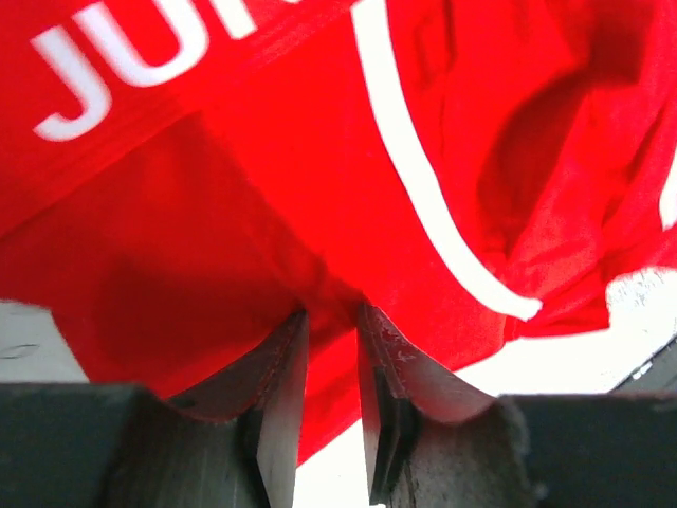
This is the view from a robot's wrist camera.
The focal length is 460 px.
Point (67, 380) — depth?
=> Depth: 12.8 cm.
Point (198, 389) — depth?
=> Depth: 7.8 cm.
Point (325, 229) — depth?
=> Depth: 13.6 cm.
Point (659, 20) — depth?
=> Depth: 13.9 cm.
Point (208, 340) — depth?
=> Depth: 13.9 cm.
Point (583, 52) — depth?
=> Depth: 14.2 cm.
